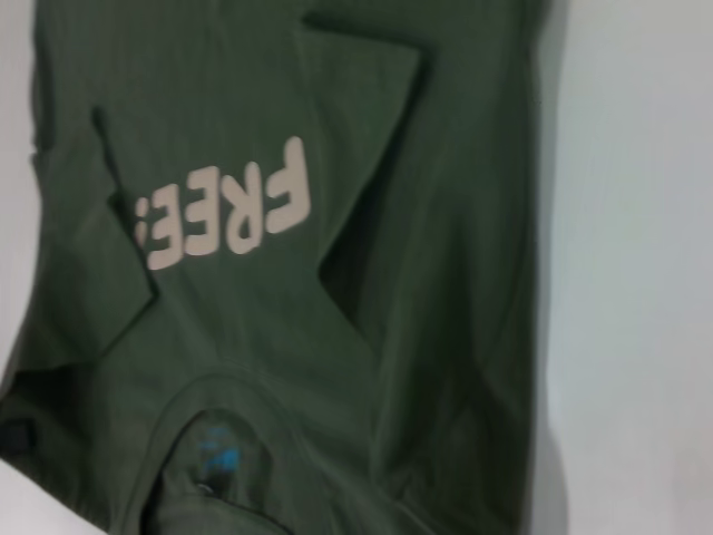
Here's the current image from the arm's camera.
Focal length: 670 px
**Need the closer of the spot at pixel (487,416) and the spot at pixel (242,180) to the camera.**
The spot at pixel (487,416).

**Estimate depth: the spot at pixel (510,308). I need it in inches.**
Around 10.1 inches.

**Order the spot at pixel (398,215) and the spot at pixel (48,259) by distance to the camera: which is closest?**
The spot at pixel (398,215).

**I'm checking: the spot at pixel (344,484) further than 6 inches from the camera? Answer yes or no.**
Yes.

